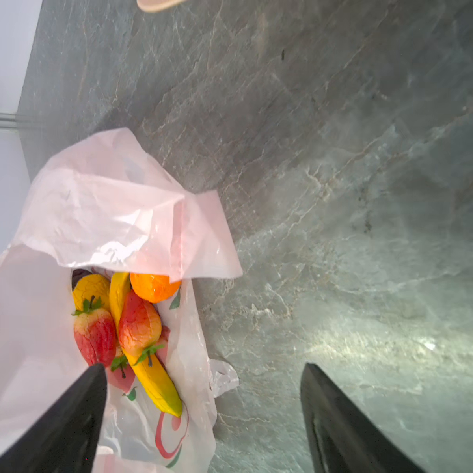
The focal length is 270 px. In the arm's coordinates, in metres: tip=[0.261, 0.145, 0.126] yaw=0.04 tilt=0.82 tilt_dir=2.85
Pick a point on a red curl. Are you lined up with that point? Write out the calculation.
Red curl: pixel (168, 433)
Where the gripper would land if lowered straight down: (329, 284)
Offset right in the image ≈ -0.159 m
Offset up in the image ≈ -0.227 m
Image right, in the arm's axes = (cos(yaw), sin(yaw)) = (cos(0.04), sin(0.04)) = (0.999, 0.040)
Image up, in the arm's axes = (-sin(yaw), cos(yaw)) = (-0.040, 0.999)
Move = offset right * image right + offset up * image up = -0.159 * (0.999, 0.040) + (-0.227) * (-0.040, 0.999) = (-0.150, -0.233) m
Goal = tip + move = (0.261, 0.145) + (-0.150, -0.233) = (0.111, -0.088) m
Distance to move = sqrt((-0.150)^2 + (-0.233)^2) = 0.277 m
Lined up (within 0.02 m)? 0.277 >= 0.02, so no
